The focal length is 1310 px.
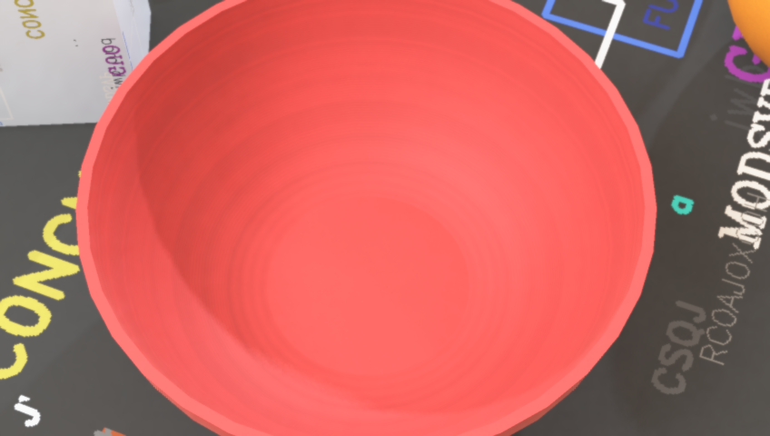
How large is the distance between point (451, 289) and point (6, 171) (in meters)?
0.148

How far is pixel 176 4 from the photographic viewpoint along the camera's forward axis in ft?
1.492

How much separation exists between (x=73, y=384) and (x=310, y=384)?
0.228ft

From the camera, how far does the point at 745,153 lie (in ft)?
1.388

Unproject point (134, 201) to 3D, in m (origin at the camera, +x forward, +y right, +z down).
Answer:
(0.374, -0.071, -0.005)

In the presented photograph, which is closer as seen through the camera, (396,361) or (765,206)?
(396,361)

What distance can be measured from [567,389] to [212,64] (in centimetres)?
14.7

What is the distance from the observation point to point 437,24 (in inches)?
15.59

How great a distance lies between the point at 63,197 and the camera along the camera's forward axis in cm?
41.4

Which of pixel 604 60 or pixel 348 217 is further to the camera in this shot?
pixel 604 60

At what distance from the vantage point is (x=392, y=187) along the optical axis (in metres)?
0.410

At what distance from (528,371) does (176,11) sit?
18.4cm

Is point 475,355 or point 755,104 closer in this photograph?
point 475,355

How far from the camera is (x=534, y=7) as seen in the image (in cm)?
45.4

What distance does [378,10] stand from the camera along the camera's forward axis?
396mm

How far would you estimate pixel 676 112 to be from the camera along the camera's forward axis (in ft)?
1.416

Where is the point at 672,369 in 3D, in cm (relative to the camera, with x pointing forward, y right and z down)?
(38.4, 8.4, 4.4)

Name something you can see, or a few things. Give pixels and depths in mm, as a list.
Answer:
- bowl (366, 217): 406 mm
